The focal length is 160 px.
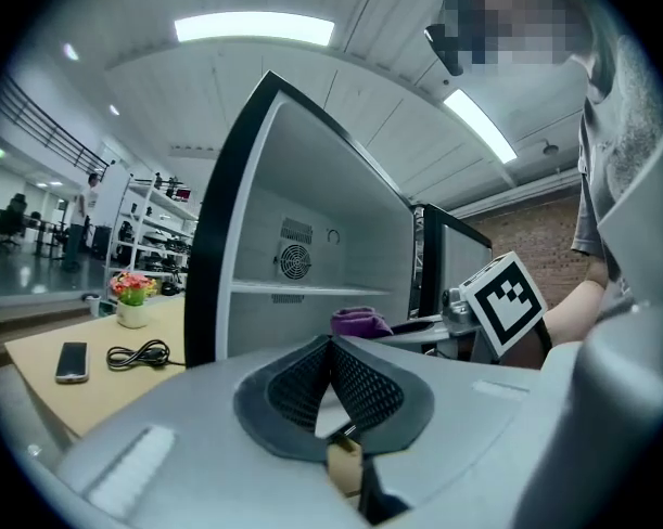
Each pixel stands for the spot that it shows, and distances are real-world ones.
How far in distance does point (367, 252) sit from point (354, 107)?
6.269 ft

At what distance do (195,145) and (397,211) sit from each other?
3.428 m

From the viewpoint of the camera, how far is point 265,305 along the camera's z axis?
0.331m

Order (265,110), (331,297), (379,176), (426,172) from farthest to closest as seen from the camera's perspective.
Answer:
(426,172)
(331,297)
(379,176)
(265,110)

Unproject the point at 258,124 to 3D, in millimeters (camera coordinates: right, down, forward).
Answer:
(-61, -118, 104)

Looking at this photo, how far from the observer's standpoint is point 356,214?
15.88 inches

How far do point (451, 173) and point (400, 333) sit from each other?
308.6 centimetres

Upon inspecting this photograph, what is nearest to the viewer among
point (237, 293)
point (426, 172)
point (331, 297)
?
point (237, 293)

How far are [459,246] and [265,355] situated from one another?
0.504 m

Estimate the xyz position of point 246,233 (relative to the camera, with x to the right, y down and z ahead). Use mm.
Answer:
(-166, -60, 296)

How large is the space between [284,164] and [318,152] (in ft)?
0.206

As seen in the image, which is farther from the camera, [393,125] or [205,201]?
[393,125]

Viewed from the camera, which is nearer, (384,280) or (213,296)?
(213,296)

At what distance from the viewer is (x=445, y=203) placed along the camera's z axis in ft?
9.934

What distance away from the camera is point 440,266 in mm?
339

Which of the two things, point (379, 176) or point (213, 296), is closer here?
point (213, 296)

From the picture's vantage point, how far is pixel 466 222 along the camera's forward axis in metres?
2.716

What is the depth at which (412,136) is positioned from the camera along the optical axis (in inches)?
62.84

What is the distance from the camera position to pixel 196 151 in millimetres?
1970

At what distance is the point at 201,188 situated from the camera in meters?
3.080

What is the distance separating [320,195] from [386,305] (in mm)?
299

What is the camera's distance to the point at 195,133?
1.611 metres

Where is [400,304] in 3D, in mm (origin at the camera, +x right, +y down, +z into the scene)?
(163, 94, 365)
